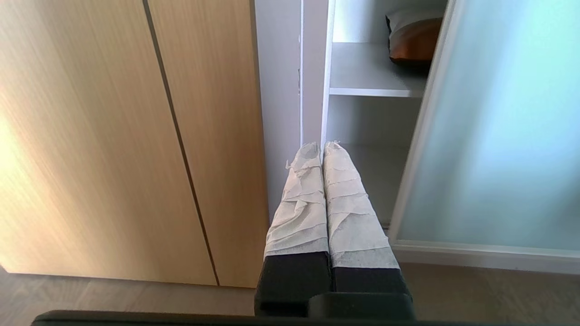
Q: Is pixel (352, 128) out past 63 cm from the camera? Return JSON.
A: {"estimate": true}
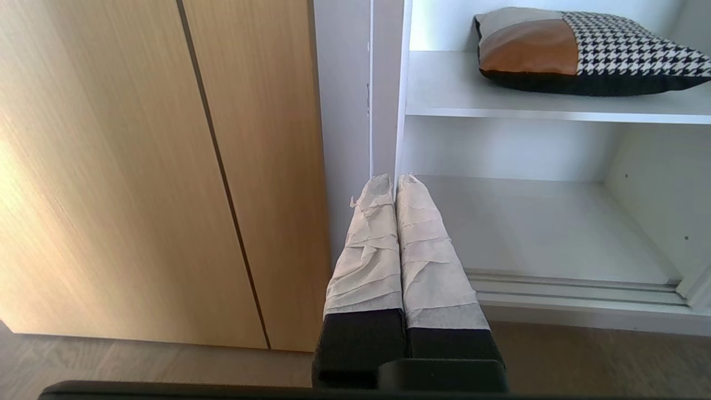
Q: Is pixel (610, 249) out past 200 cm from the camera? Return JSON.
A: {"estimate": false}
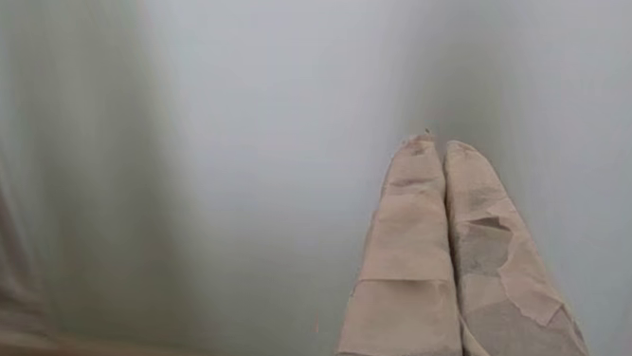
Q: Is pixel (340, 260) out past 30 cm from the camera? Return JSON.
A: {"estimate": true}
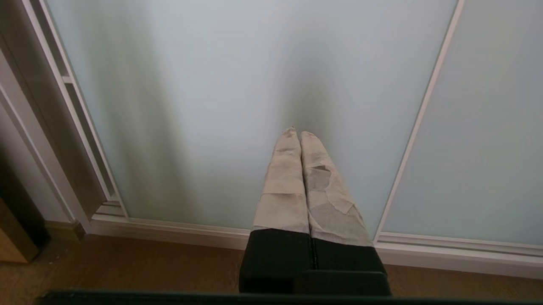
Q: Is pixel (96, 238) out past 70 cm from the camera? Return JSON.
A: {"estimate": true}
